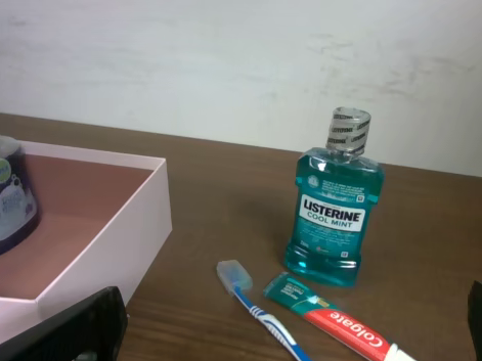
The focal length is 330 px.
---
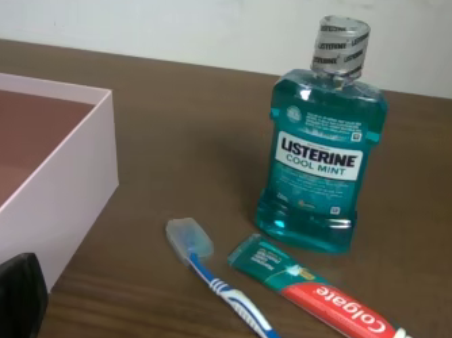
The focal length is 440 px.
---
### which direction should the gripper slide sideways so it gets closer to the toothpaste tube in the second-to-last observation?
Right

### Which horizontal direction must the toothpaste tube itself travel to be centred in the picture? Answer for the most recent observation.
Left

